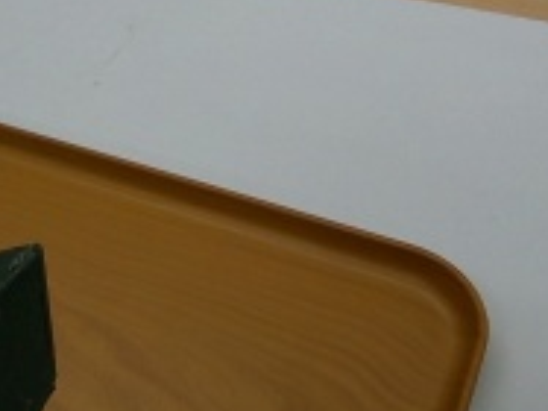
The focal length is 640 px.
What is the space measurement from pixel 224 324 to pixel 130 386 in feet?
0.128

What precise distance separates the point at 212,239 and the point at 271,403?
3.09 inches

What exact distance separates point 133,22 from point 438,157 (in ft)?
0.707

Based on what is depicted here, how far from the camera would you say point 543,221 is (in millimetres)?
262

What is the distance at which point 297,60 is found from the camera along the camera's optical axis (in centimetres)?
36.0

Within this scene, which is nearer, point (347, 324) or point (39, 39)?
point (347, 324)

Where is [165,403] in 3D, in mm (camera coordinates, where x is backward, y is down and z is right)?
(-206, 65, -35)

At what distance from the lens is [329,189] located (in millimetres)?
281

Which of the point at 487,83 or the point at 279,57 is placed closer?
the point at 487,83

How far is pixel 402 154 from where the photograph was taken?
296 millimetres

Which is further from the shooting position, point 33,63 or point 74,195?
point 33,63

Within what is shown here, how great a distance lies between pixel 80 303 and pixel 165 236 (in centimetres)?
4.4

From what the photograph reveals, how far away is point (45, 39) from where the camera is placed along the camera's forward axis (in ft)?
1.285

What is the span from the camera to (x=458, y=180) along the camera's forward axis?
282mm

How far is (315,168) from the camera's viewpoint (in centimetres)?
29.1

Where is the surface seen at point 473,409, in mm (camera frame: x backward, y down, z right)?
(-202, 66, 64)

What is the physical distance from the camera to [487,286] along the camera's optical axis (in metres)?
0.239

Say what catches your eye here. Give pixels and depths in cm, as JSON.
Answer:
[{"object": "counter", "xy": [309, 68], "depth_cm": 35.3}]
